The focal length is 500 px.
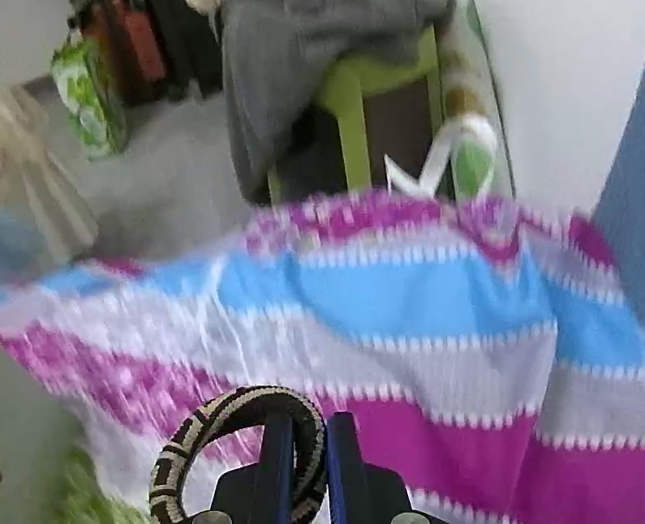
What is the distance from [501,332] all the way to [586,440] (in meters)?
0.091

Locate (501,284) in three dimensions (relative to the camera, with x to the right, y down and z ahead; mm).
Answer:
(121, 14, 322)

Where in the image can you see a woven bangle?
[226,415]

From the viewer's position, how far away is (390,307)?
14.00 inches

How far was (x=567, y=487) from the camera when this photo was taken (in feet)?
0.821

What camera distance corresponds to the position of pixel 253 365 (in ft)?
1.137

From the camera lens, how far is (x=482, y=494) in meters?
0.263

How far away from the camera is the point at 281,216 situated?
1.706 ft

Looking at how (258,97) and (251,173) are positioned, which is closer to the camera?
(258,97)

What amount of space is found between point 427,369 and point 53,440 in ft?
0.866

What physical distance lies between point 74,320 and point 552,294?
373 millimetres

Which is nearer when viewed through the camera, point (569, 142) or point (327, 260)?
point (327, 260)

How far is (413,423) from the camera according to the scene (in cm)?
29.3

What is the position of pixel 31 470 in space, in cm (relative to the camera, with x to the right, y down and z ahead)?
(-18.7, 13.1, 26.0)

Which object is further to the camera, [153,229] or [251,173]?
[153,229]

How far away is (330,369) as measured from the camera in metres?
0.325

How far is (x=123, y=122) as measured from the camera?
147.3cm

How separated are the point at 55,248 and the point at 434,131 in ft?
2.413
